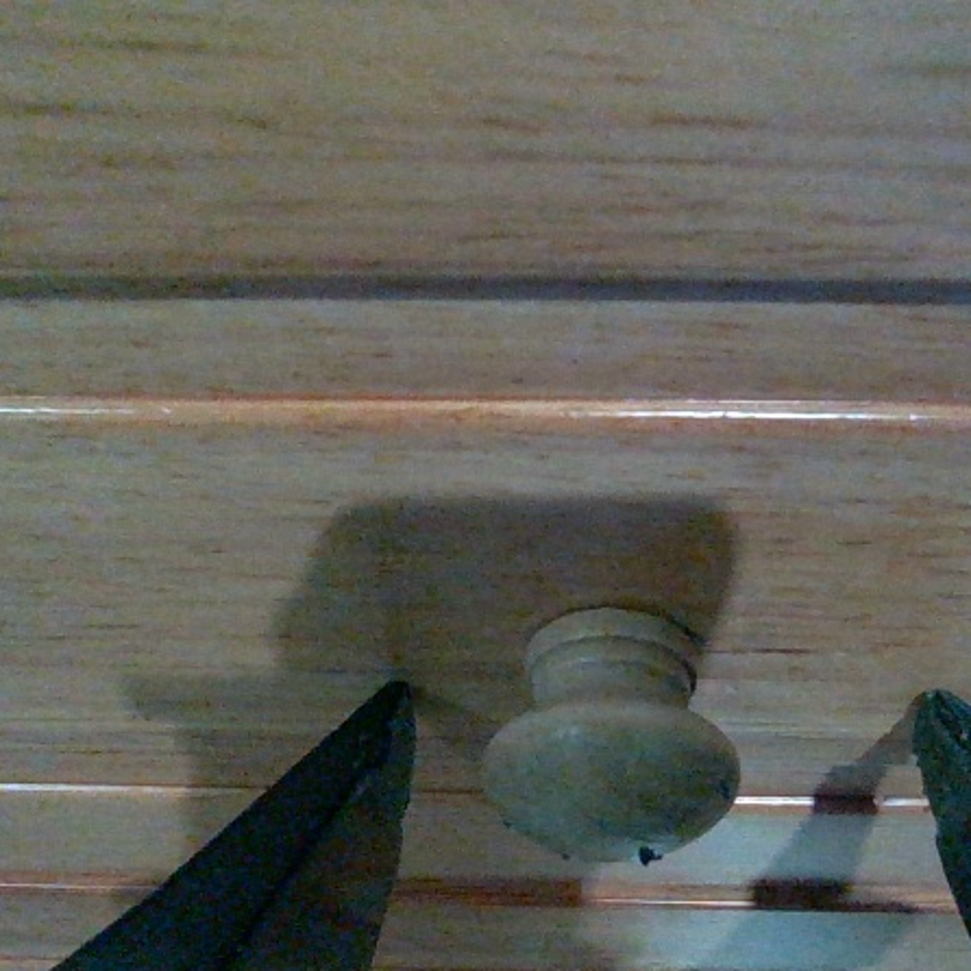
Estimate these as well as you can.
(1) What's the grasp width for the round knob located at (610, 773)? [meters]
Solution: 0.021
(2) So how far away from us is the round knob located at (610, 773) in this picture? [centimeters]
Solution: 7.7
